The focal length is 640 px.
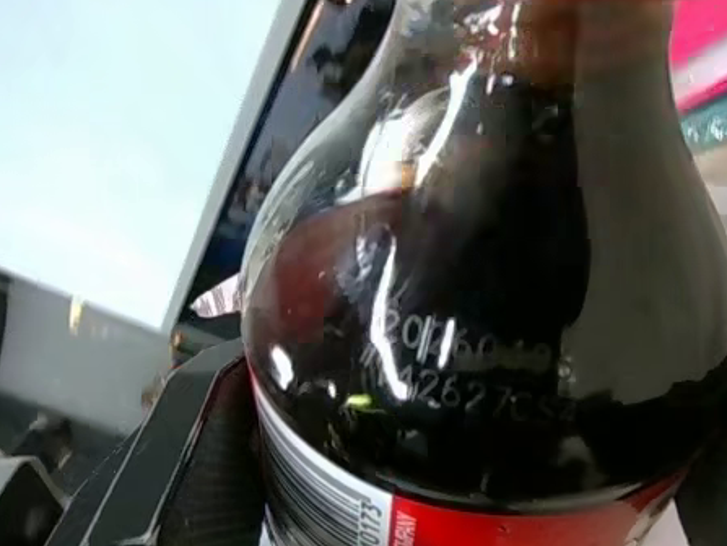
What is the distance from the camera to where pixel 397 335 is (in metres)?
0.062

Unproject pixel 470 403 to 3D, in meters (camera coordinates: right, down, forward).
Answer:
(0.010, 0.012, 0.060)

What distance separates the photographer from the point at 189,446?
0.069 meters

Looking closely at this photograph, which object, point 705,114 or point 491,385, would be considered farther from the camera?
point 705,114

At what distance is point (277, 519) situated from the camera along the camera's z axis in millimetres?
81

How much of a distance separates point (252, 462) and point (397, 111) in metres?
0.048

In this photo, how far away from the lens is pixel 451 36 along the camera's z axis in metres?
0.060

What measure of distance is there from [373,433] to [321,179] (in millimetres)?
27

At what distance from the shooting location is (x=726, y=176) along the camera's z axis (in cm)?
29.4

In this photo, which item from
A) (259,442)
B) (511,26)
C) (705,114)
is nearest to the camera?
(511,26)

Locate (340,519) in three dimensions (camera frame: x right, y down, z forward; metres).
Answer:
(-0.002, 0.026, 0.068)

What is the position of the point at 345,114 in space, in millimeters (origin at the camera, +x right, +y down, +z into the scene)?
(-2, -18, 72)

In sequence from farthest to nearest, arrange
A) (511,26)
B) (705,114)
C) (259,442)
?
(705,114)
(259,442)
(511,26)

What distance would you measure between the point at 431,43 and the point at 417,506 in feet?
0.147

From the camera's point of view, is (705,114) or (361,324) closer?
(361,324)

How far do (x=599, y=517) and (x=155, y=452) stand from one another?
4.7cm

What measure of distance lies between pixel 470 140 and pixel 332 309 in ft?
0.071

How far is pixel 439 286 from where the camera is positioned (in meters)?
0.061

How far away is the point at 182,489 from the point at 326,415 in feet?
0.054

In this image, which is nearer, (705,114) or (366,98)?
(366,98)

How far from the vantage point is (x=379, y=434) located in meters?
0.062

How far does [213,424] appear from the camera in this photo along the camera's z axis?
74 millimetres

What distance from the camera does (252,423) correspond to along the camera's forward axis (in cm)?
8.4
